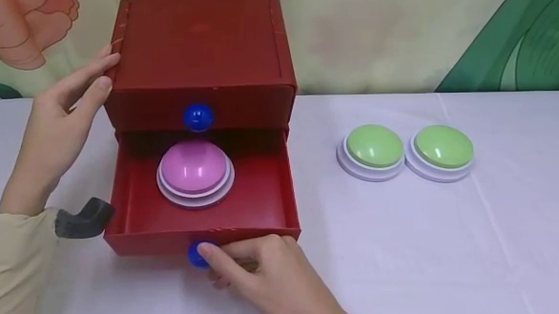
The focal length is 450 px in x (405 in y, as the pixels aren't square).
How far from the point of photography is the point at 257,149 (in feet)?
1.744

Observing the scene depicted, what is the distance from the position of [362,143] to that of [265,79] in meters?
0.254

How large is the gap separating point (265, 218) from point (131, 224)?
148 mm

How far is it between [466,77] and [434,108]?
8.4 centimetres

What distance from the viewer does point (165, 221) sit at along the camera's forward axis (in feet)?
1.574

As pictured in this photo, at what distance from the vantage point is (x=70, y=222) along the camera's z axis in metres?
0.377

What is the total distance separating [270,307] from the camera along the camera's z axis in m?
0.382

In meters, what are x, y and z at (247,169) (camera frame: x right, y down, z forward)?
(-0.038, 0.016, 0.525)

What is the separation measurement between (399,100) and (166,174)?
412mm

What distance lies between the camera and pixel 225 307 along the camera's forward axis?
20.14 inches

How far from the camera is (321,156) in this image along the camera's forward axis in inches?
25.00

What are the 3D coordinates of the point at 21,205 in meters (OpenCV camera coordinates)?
(-0.213, 0.046, 0.347)

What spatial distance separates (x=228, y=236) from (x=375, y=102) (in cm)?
38.8

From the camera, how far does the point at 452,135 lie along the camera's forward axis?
64.3 cm

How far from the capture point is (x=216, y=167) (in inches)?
19.05

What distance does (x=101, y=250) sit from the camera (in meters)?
0.528

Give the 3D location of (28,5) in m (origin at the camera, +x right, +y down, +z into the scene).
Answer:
(-0.354, -0.236, 0.568)

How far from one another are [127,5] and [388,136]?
393 millimetres
